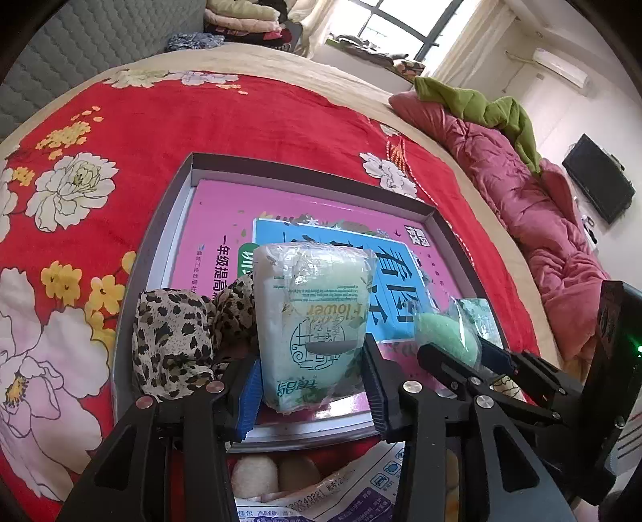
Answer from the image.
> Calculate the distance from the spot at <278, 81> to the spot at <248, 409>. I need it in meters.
0.559 meters
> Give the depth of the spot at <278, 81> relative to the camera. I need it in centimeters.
39.8 centimeters
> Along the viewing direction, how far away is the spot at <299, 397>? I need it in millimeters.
103 millimeters
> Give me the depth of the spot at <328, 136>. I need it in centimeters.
35.2 centimeters
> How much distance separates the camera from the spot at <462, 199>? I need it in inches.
18.5 inches
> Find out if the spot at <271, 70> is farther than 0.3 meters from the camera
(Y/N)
Y
